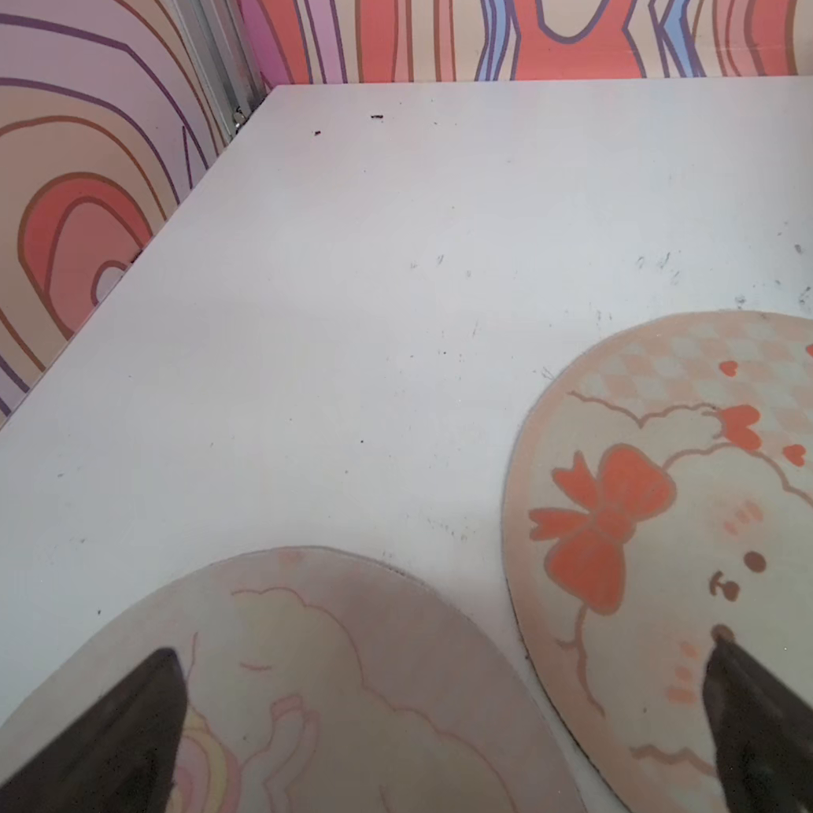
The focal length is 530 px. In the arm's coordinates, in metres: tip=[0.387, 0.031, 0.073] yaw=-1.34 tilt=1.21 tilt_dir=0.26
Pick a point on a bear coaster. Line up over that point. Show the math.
Bear coaster: at (763, 483)
Where the gripper would land: (455, 746)
Error right in the picture ≈ 0.104 m
Error up in the picture ≈ 0.066 m
Picture right, in the arm's axes = (cos(yaw), sin(yaw)) = (cos(-1.34), sin(-1.34)) = (0.229, -0.973)
Picture up, in the arm's axes = (-sin(yaw), cos(yaw)) = (0.973, 0.229)
Move = error right * picture right + error up * picture up = 0.104 * (0.229, -0.973) + 0.066 * (0.973, 0.229) = (0.088, -0.086) m
Target = tip + move = (0.387, 0.031) + (0.088, -0.086) = (0.475, -0.055) m
Distance to move = sqrt(0.088^2 + (-0.086)^2) = 0.123 m
Lined up already (within 0.02 m)? 0.123 >= 0.02, so no
